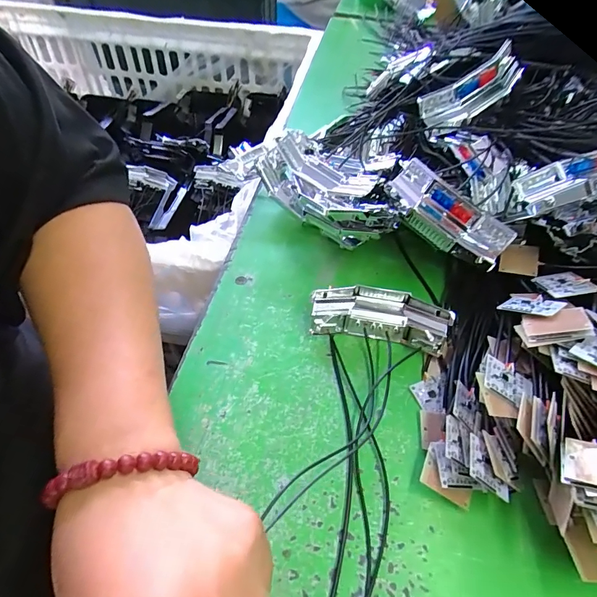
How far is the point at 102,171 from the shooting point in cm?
26.2

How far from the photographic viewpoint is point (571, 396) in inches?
8.88

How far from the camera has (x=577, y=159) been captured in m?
0.27

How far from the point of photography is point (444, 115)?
0.34m

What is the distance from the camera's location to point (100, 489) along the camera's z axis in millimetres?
176

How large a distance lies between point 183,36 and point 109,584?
3.218 ft

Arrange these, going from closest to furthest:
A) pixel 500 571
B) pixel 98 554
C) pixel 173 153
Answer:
pixel 98 554 → pixel 500 571 → pixel 173 153

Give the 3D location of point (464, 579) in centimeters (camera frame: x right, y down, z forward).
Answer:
(8.8, 14.8, 21.5)

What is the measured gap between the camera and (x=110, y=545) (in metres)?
0.16

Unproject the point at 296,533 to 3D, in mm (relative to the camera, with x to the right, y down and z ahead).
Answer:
(-1, 130, 225)

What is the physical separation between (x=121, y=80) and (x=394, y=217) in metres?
0.93

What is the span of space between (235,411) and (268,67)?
800 millimetres

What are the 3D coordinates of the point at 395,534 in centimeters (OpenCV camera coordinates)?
(5.4, 13.1, 22.6)

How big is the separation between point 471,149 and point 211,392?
0.28 meters

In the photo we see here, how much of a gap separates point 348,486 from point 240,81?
0.87m

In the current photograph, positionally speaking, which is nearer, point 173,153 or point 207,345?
point 207,345

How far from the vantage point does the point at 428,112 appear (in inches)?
13.28

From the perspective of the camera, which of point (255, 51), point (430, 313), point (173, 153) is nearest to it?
point (430, 313)

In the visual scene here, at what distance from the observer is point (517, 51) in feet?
1.10

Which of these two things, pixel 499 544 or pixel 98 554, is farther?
pixel 499 544

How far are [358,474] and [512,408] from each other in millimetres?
96

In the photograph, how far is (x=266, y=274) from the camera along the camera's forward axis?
348 mm

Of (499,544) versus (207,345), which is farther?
(207,345)
